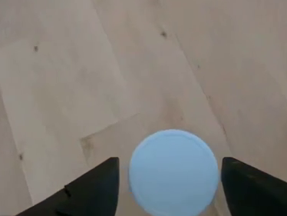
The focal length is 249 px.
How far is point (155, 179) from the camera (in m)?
0.098
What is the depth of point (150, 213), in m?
0.097
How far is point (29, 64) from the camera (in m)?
0.195
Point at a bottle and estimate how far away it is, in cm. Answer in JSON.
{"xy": [172, 175], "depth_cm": 9.8}
